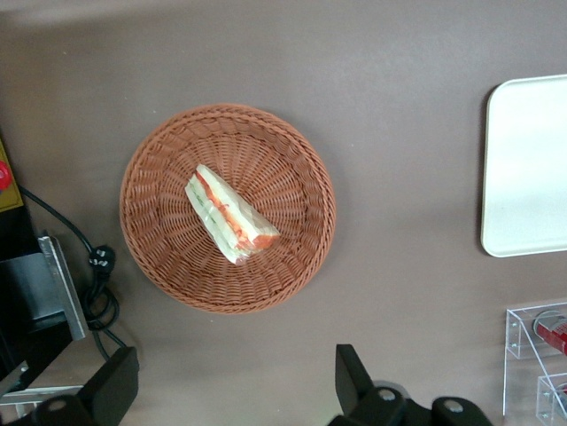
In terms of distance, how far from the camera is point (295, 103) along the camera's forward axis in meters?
0.49

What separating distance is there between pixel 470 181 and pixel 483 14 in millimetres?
233

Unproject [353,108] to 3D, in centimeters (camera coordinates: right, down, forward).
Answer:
(9.9, -15.8, 50.0)

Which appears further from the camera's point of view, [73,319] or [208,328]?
[208,328]

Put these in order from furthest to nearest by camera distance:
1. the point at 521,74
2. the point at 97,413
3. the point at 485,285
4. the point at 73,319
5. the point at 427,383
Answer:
the point at 427,383 → the point at 485,285 → the point at 521,74 → the point at 73,319 → the point at 97,413

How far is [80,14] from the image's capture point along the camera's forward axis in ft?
1.52

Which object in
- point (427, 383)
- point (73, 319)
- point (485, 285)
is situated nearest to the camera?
point (73, 319)

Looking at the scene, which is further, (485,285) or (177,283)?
(485,285)

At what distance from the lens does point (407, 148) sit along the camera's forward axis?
514mm

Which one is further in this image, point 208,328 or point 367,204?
point 208,328

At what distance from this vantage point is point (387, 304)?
1.855ft

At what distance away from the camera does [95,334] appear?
0.55m

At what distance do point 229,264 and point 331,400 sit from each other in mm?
310

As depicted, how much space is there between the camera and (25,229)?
510 mm

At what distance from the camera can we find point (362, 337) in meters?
0.58

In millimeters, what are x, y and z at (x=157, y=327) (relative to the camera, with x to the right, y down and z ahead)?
(-211, 179, 562)

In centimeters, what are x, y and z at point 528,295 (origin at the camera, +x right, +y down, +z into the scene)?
(40.4, 13.0, 56.9)

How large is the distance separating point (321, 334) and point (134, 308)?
309 millimetres

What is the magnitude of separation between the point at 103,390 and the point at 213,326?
0.47 m

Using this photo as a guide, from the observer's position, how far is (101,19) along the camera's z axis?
46.5cm

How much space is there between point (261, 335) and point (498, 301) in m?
0.40

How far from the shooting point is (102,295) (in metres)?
0.54

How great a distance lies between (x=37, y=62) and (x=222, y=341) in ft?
1.62
